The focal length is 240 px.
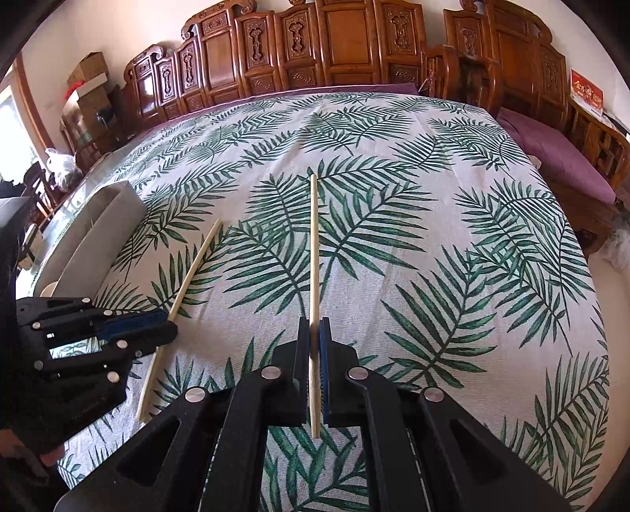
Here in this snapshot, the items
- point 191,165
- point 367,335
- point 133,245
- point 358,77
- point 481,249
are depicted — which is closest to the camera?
point 367,335

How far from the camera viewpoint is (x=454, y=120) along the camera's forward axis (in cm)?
31.2

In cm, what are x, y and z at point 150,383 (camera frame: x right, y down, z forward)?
(-12.1, 8.7, 13.4)

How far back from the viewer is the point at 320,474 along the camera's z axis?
0.307 feet

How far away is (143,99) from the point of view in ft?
3.71

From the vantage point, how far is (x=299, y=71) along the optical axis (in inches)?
35.15

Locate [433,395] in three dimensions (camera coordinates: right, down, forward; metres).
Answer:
(0.040, 0.043, 0.065)

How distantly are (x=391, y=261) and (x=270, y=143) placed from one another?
257 mm

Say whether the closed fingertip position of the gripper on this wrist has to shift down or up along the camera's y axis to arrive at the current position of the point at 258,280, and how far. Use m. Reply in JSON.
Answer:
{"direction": "up", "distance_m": 0.026}

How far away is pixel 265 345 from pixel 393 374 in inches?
3.12

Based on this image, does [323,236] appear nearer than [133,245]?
Yes

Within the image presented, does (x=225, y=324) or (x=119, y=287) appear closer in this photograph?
(x=225, y=324)

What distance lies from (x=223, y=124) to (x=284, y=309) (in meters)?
0.46

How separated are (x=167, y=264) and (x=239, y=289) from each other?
0.09 m

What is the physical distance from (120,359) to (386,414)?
0.452 feet

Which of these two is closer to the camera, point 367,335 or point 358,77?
point 367,335

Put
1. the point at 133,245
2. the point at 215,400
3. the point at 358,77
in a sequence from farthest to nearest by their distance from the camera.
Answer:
1. the point at 358,77
2. the point at 133,245
3. the point at 215,400

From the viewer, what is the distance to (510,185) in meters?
0.20

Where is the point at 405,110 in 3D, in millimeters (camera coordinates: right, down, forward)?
(162, -274, 343)

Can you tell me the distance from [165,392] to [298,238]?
0.16 m

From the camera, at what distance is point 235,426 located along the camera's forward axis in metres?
0.05

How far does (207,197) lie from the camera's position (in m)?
0.25

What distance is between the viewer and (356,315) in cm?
14.8

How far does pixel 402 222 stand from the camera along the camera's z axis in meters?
0.19

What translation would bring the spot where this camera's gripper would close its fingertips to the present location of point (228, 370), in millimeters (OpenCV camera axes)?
(-55, 30, 8)

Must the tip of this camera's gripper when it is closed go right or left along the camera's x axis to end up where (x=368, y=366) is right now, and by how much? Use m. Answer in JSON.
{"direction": "right", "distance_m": 0.030}

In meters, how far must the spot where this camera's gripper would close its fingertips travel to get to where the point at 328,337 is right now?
0.03
